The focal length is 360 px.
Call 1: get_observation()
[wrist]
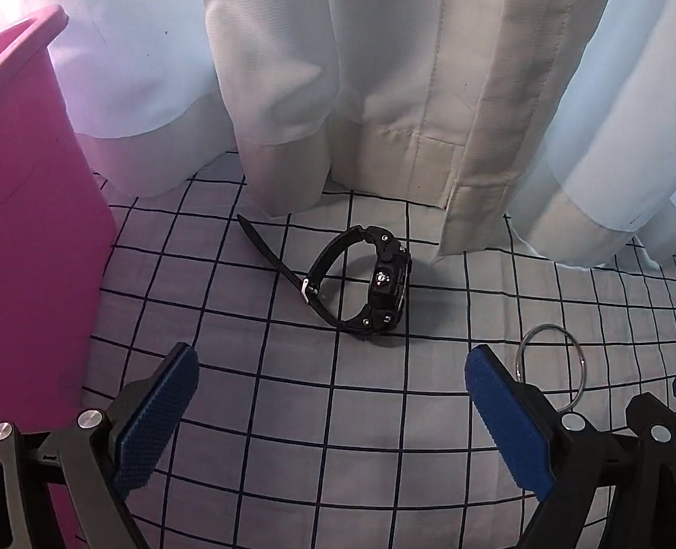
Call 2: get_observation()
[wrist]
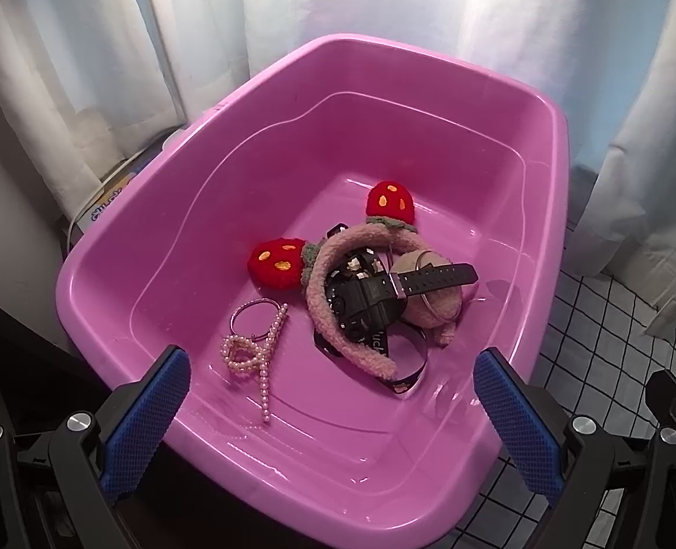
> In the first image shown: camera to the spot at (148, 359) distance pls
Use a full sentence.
The estimated depth of the spot at (148, 359) from the camera is 21.7 centimetres.
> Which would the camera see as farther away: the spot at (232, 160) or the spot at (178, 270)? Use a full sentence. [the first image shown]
Of the spot at (232, 160) and the spot at (178, 270), the more distant from the viewpoint is the spot at (232, 160).
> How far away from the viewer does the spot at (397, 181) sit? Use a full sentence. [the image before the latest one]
The camera sees the spot at (397, 181) at a depth of 27.4 centimetres.
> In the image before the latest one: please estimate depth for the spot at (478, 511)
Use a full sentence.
From where the picture was taken, the spot at (478, 511) is about 18.5 centimetres away.
